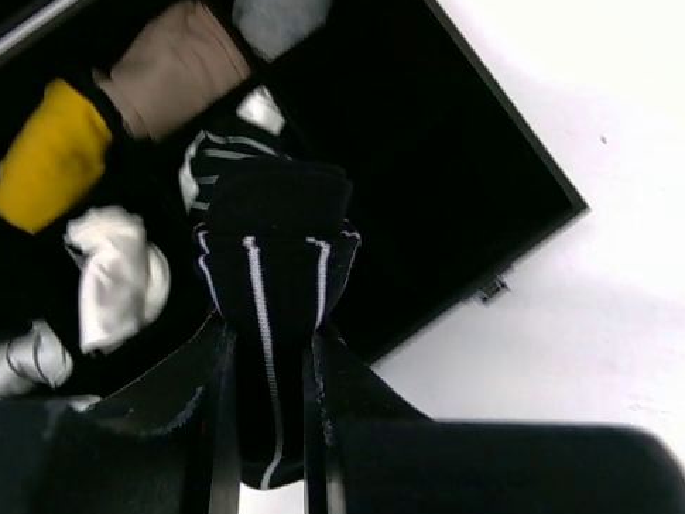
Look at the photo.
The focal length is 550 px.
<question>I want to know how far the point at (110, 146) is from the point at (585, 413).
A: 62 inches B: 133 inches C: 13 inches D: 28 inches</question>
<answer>C</answer>
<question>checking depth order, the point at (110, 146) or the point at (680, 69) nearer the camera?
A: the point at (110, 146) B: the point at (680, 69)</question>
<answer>A</answer>
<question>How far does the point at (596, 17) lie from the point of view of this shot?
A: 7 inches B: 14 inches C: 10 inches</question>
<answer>B</answer>
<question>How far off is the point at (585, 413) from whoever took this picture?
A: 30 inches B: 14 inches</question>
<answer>B</answer>
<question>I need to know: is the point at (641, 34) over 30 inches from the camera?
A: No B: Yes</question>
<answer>A</answer>
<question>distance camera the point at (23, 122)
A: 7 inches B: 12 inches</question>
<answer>B</answer>
